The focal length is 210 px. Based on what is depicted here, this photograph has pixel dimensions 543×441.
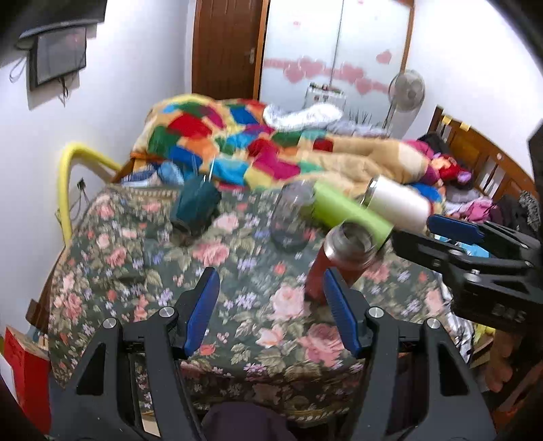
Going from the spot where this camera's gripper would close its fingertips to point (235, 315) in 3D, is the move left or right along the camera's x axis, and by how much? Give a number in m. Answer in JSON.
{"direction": "left", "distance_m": 0.049}

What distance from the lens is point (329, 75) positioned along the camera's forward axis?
171.2 cm

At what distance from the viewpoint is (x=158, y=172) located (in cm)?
61.7

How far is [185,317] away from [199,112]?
0.877m

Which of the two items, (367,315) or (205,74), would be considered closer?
(367,315)

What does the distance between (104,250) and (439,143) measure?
175.9 cm

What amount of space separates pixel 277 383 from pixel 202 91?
3041 millimetres

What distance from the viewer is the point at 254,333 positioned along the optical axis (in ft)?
0.790

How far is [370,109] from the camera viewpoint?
189.1 cm

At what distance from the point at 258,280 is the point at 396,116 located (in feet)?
7.918

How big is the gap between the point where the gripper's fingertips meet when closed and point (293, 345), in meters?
0.167

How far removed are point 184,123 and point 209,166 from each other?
0.788 feet

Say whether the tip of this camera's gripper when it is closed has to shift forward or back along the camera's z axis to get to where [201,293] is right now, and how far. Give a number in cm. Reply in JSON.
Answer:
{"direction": "back", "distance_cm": 4.1}

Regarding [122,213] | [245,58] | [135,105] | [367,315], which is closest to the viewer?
[367,315]

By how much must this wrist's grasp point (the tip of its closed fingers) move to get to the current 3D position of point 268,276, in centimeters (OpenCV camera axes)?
(-0.5, 5.2, 17.3)

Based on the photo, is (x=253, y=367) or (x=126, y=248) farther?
(x=126, y=248)

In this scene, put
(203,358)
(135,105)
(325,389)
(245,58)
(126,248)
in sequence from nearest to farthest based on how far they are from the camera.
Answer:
(203,358) < (325,389) < (126,248) < (135,105) < (245,58)

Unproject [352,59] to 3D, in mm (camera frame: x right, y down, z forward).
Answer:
(813, -1619, 1551)

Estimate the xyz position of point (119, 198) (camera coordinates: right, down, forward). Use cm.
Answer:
(-44.4, -5.8, 48.6)

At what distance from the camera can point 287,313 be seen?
264 millimetres

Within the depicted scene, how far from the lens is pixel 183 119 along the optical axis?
27.12 inches

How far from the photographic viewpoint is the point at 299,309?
0.270 m

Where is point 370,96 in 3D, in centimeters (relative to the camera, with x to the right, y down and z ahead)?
(106.6, -132.1, 179.7)

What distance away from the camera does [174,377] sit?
0.144 feet

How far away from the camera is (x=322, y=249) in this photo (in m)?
0.224

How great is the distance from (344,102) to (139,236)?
1.892 metres

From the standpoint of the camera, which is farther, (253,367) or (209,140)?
(209,140)
